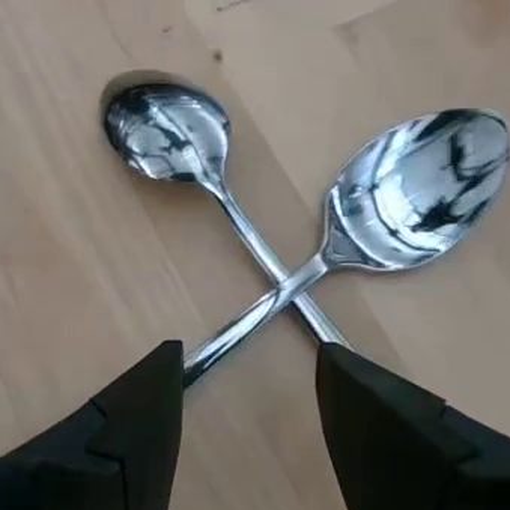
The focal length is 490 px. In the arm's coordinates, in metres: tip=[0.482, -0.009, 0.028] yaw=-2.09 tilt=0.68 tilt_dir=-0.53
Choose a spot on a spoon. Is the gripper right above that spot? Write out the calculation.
Spoon: at (412, 193)
Where the gripper would land: (241, 372)
Offset right in the image: about 0.053 m
Offset up in the image: about 0.052 m
Image right, in the arm's axes = (cos(yaw), sin(yaw)) = (cos(-2.09), sin(-2.09)) = (-0.496, -0.868)
Image up, in the arm's axes = (-sin(yaw), cos(yaw)) = (0.868, -0.496)
Move = offset right * image right + offset up * image up = 0.053 * (-0.496, -0.868) + 0.052 * (0.868, -0.496) = (0.019, -0.072) m
New position = tip + move = (0.482, -0.009) + (0.019, -0.072) = (0.501, -0.081) m
Length of the move = sqrt(0.019^2 + (-0.072)^2) = 0.074 m
Lined up (within 0.02 m)? 0.074 >= 0.02, so no
